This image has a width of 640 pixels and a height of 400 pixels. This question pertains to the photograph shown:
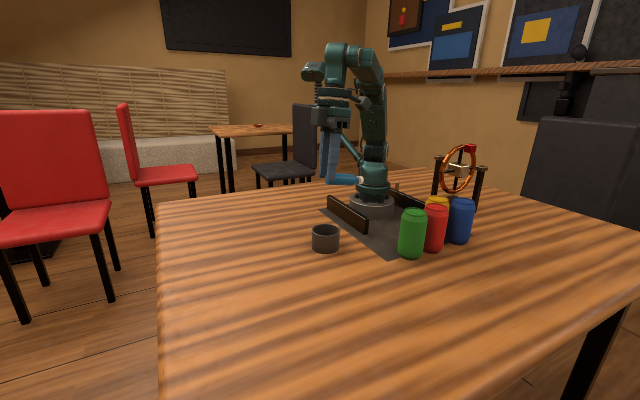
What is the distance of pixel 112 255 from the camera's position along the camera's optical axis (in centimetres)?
188.3

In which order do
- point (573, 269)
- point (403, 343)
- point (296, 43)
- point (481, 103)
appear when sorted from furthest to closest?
1. point (296, 43)
2. point (481, 103)
3. point (573, 269)
4. point (403, 343)

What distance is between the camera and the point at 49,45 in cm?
369.1

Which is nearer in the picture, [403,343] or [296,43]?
[403,343]

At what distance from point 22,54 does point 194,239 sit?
184.02 inches

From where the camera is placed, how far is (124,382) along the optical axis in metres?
1.211

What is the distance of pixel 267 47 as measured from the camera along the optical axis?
15.676 ft

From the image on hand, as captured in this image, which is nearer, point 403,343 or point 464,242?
point 403,343

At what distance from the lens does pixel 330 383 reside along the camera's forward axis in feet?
1.375

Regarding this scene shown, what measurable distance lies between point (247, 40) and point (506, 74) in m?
3.596

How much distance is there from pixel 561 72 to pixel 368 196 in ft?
9.271

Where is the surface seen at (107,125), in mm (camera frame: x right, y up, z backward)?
(-2730, 957, -3846)

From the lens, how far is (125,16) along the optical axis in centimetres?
393.2

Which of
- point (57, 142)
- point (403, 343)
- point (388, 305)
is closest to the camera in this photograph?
point (403, 343)

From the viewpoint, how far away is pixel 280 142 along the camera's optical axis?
215.49 inches

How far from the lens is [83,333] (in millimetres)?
1446

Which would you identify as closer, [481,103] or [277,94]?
[481,103]

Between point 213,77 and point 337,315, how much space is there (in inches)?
174.51

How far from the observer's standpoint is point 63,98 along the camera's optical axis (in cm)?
356.8

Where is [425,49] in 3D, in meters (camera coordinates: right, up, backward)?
(1.406, 2.006, -3.991)

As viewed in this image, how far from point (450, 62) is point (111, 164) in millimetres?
4218

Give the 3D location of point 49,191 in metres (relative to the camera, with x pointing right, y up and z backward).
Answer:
(-1.494, 0.047, -1.654)

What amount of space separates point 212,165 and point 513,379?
4.096 metres
